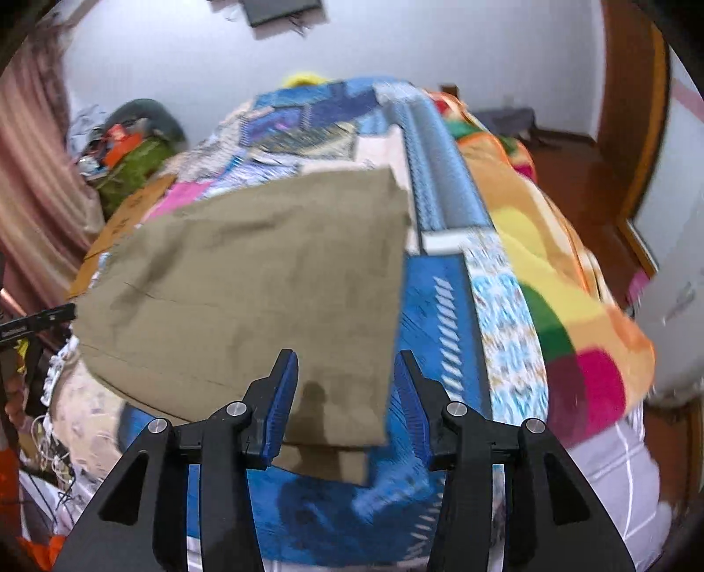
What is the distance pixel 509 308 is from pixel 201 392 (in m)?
0.223

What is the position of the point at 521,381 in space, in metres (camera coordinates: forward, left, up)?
(0.142, -0.116, -0.058)

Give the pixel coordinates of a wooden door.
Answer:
[634,110]

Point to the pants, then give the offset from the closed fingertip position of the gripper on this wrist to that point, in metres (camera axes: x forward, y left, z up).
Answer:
(264, 282), offset (0.068, 0.060, 0.044)

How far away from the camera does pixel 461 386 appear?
0.518 feet

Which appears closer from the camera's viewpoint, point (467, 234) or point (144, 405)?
point (144, 405)

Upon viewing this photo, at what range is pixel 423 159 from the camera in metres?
0.360

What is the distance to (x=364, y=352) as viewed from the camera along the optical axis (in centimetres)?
17.2

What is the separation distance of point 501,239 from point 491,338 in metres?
0.124

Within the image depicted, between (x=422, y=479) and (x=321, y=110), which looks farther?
(x=321, y=110)

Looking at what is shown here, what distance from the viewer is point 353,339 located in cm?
17.7

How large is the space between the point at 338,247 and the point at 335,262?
1.8cm

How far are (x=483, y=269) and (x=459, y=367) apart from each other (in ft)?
0.325

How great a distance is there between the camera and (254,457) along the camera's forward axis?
0.061m

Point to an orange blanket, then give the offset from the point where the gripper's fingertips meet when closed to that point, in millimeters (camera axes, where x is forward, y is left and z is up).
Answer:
[550,247], offset (109, -232, 87)

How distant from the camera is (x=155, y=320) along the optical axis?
0.551 feet

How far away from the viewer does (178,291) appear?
0.616ft

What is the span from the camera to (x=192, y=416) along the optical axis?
0.127 metres

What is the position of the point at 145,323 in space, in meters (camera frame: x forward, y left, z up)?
(0.166, 0.151, -0.024)
